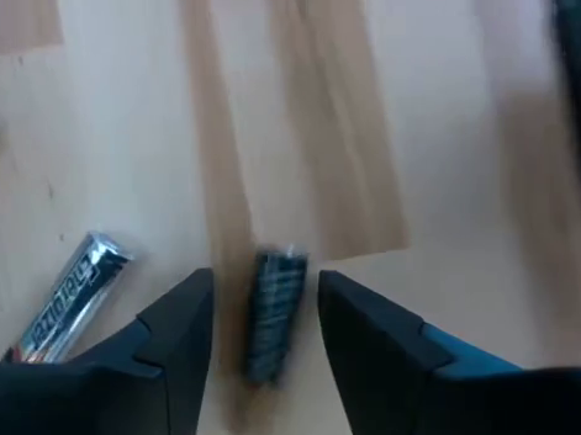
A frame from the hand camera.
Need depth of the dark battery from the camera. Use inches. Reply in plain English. The camera is separated from the dark battery by 4.2 inches.
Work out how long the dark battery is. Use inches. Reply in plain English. The real-world length of the dark battery comes to approximately 1.5 inches.
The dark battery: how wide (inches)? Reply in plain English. The physical width of the dark battery comes out to 0.5 inches.
